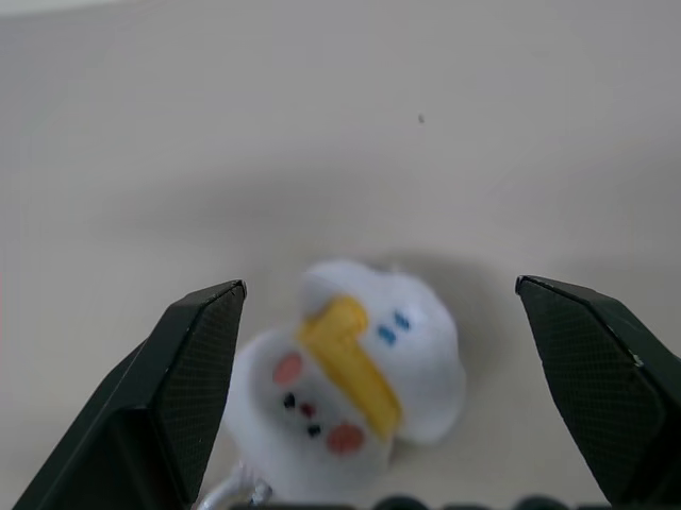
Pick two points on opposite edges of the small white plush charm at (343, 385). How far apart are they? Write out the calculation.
Actual size: about 7.5 cm
Opposite edges: (256, 472), (435, 294)
Size in the image = sqrt((435 - 256)^2 + (472 - 294)^2) = 252 px
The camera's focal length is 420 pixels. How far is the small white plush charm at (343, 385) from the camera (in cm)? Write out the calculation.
Depth = focal length * actual size / size in the image = 420 * 7.5 / 252 = 12.5 cm
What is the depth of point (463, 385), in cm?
12.7
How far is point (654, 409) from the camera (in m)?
0.061
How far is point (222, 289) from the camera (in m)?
0.094
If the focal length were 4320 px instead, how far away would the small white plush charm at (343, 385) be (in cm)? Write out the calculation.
Depth = focal length * actual size / size in the image = 4320 * 7.5 / 252 = 128.6 cm
